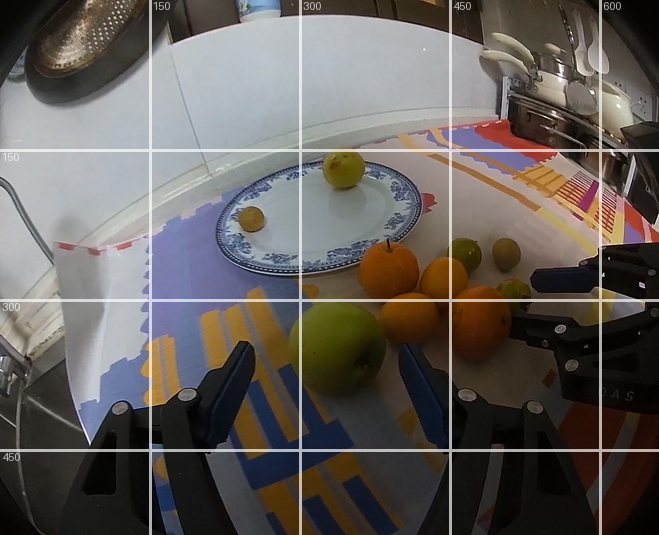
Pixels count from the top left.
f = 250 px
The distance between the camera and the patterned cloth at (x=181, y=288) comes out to 21.2 cm.
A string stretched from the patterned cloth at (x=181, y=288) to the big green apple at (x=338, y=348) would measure 17.9 cm.
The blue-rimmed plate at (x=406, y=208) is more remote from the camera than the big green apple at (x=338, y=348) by 12.0 cm.
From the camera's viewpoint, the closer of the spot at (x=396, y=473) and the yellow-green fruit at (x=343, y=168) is the spot at (x=396, y=473).
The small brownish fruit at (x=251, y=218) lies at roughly 24.0 cm from the camera.
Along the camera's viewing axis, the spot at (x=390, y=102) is 35.0 cm out.
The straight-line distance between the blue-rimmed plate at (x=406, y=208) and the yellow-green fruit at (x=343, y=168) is 8.5 cm.
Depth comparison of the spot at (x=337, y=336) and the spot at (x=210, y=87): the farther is the spot at (x=210, y=87).
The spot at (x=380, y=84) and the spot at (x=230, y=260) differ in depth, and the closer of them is the spot at (x=230, y=260).
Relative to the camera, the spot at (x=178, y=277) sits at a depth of 22.4 cm.
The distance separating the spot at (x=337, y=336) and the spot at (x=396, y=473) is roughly 7.9 cm.
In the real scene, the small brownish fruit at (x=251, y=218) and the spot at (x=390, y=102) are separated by 32.7 cm, point to point.
